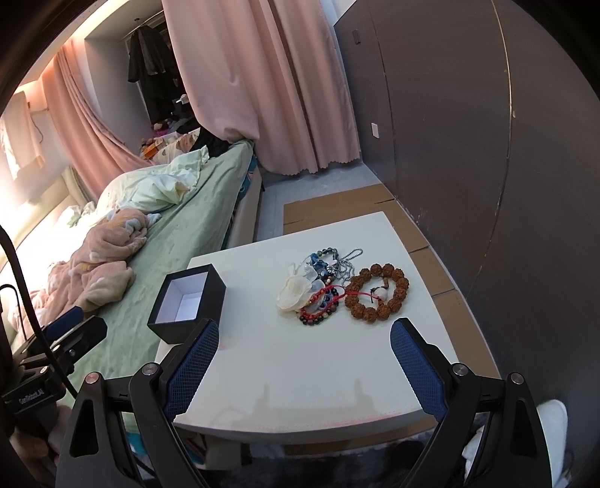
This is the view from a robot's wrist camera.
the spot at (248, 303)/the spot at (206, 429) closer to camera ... The spot at (206, 429)
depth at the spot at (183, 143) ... 1.517 m
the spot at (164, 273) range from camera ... 0.483 m
